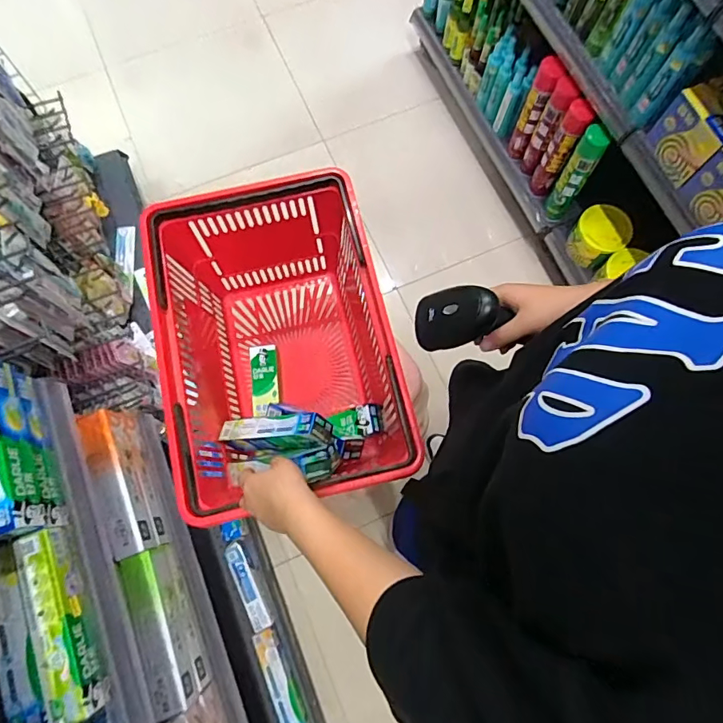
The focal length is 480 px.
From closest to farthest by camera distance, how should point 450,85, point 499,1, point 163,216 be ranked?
point 163,216 < point 499,1 < point 450,85

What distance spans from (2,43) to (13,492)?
7.333 ft

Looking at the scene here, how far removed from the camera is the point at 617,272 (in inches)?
47.04

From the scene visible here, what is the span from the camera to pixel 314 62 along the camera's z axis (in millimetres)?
1736

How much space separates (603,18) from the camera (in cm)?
97.8

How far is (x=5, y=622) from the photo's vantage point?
1.692 ft

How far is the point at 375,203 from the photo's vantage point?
6.168 feet

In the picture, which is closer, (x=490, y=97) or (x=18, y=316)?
(x=18, y=316)

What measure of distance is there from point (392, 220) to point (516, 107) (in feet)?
2.403

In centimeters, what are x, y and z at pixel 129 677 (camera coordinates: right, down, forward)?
(-28.7, 39.0, 59.0)

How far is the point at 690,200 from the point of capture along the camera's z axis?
0.941 m

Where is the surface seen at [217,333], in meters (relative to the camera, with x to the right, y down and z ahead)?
(-0.260, -0.051, 0.863)

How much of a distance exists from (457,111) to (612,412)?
160.3 cm

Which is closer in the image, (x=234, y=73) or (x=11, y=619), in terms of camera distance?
(x=11, y=619)

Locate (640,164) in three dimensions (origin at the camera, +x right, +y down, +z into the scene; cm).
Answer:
(60.0, -42.5, 101.9)

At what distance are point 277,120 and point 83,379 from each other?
127.6cm

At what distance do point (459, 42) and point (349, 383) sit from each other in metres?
1.175

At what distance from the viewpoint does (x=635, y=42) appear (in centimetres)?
93.4

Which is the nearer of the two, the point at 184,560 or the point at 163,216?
the point at 163,216

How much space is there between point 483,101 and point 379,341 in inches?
43.72

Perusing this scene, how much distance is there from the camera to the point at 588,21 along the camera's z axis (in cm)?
101.6

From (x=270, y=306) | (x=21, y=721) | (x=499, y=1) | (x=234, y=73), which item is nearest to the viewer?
(x=21, y=721)

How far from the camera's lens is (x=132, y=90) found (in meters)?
1.671
